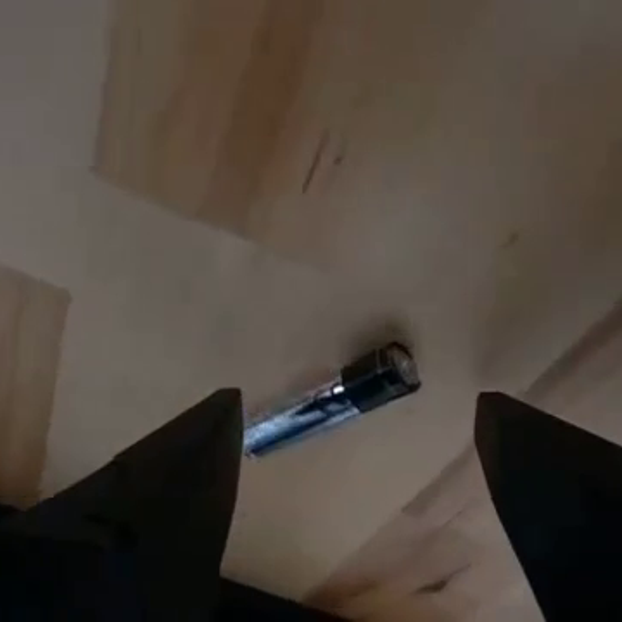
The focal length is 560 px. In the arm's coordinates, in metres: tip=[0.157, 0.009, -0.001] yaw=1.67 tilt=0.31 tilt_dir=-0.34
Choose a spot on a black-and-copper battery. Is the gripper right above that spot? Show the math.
Black-and-copper battery: at (377, 379)
Going straight down, the gripper lands at: (359, 403)
Offset right in the picture ≈ 0.003 m
Offset up in the picture ≈ 0.007 m
Picture right, in the arm's axes = (cos(yaw), sin(yaw)) = (cos(1.67), sin(1.67)) = (-0.099, 0.995)
Picture up, in the arm's axes = (-sin(yaw), cos(yaw)) = (-0.995, -0.099)
Move = offset right * picture right + offset up * picture up = 0.003 * (-0.099, 0.995) + 0.007 * (-0.995, -0.099) = (-0.007, 0.002) m
Goal = tip + move = (0.157, 0.009) + (-0.007, 0.002) = (0.150, 0.011) m
Length of the move = sqrt((-0.007)^2 + 0.002^2) = 0.007 m
Lined up (within 0.02 m)? 0.007 < 0.02, so yes
